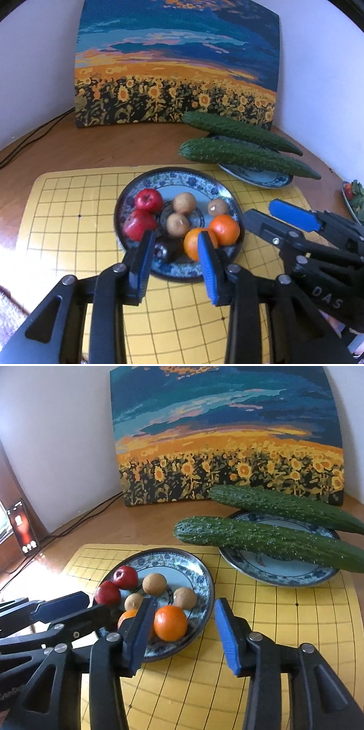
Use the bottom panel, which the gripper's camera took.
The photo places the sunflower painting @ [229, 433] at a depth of 277 mm.
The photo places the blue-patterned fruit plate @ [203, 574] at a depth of 199 mm.
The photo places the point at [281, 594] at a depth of 168 mm.
